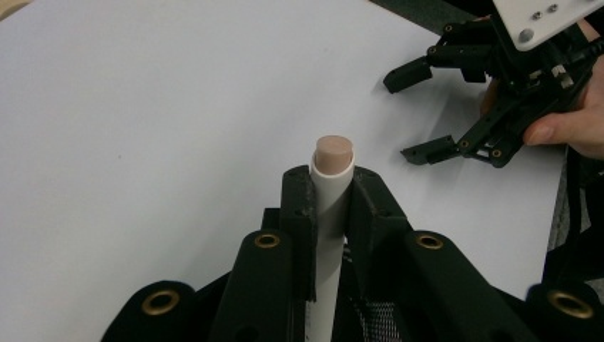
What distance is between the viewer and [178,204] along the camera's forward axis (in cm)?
23.2

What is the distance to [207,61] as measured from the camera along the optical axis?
291 mm

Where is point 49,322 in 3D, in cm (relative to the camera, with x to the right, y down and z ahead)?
(-15.8, 9.4, 19.1)

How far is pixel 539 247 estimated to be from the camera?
252mm

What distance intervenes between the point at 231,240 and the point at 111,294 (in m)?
0.083

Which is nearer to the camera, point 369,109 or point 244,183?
point 244,183

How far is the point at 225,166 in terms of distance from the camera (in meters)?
0.249

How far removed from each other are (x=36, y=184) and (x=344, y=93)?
0.259 meters

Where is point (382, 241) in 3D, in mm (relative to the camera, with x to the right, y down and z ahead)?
(20, 18, 78)

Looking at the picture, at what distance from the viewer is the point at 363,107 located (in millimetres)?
289

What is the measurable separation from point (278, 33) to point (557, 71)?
236 mm

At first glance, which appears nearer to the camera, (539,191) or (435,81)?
(539,191)

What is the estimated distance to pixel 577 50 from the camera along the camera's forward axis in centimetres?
18.7

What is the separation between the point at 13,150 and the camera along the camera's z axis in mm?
234

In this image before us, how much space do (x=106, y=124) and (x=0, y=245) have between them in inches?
4.24

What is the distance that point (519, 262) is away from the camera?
0.799 ft

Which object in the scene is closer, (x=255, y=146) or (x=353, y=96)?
(x=255, y=146)

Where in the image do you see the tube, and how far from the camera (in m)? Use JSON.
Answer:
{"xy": [328, 214], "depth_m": 0.101}
